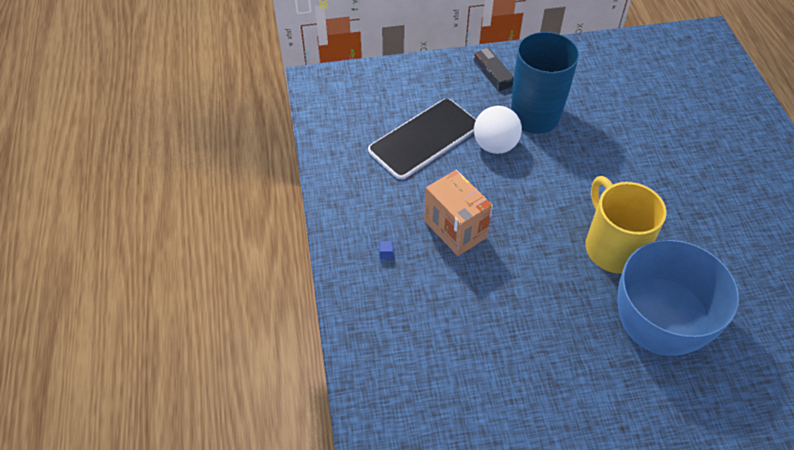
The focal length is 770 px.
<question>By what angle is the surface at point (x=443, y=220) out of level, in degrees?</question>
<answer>90</answer>
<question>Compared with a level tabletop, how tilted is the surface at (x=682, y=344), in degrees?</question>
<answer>85</answer>
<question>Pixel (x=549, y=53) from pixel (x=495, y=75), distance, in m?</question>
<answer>0.099</answer>
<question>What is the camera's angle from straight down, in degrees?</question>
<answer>36</answer>
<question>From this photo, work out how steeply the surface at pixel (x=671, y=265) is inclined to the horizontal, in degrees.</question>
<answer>78</answer>
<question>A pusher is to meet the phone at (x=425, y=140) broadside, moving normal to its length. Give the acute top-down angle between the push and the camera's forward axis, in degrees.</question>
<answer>40</answer>
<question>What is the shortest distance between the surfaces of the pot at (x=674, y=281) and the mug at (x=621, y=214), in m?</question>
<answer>0.006</answer>
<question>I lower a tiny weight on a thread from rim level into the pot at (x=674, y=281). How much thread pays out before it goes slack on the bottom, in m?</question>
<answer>0.067</answer>
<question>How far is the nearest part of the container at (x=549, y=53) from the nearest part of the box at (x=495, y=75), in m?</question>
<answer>0.030</answer>
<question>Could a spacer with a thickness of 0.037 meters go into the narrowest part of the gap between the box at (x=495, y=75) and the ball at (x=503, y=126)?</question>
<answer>yes</answer>
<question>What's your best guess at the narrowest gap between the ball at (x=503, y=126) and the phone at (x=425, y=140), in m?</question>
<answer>0.013</answer>
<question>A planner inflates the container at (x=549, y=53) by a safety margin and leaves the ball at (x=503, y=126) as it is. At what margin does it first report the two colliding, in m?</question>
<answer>0.016</answer>
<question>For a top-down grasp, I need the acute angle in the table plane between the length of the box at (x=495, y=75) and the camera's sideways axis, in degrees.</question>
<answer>63</answer>
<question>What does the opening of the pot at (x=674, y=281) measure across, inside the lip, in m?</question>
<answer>0.128</answer>
